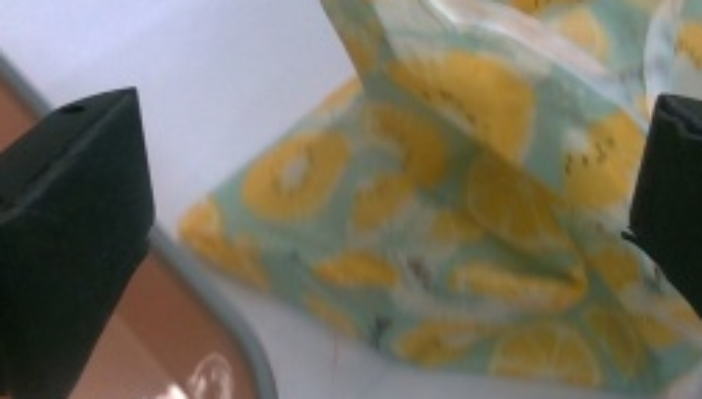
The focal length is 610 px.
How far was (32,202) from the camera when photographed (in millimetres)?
68

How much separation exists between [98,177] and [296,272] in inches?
6.58

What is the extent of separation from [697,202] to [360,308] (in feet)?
0.57

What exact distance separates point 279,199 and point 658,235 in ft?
0.57

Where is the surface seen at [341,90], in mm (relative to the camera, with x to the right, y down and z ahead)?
(-5, -55, 305)

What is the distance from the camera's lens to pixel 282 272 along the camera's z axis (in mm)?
246

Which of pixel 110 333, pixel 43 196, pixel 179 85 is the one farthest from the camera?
pixel 179 85

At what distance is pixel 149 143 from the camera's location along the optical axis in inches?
10.93

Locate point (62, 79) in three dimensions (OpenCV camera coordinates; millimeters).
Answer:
(-138, -57, 287)

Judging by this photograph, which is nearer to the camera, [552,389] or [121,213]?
[121,213]

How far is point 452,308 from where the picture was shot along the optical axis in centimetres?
23.8

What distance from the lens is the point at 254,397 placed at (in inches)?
6.26

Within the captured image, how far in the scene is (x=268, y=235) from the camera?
247 mm

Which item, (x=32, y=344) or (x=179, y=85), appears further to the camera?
(x=179, y=85)

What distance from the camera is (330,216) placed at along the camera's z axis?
0.800 ft

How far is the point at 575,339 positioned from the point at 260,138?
0.17 metres

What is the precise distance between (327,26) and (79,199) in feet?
0.92

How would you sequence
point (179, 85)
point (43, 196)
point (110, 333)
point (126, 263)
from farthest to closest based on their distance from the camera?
point (179, 85) → point (110, 333) → point (126, 263) → point (43, 196)

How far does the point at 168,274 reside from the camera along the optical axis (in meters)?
0.17

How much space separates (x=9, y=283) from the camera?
0.07 m

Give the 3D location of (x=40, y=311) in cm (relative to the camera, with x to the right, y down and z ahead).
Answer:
(-3.7, 1.3, 7.2)

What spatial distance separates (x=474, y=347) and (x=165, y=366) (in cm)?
12.0
